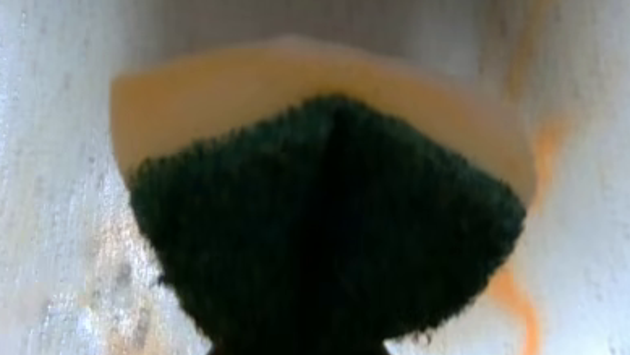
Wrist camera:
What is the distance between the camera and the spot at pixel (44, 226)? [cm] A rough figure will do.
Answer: 12cm
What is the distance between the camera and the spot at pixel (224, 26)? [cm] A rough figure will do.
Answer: 11cm
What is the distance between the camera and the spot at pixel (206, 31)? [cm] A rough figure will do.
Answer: 11cm
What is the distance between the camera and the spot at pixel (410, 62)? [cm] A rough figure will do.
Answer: 12cm
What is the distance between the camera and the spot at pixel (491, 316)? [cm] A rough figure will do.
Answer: 14cm
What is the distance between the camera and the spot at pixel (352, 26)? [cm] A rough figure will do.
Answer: 11cm
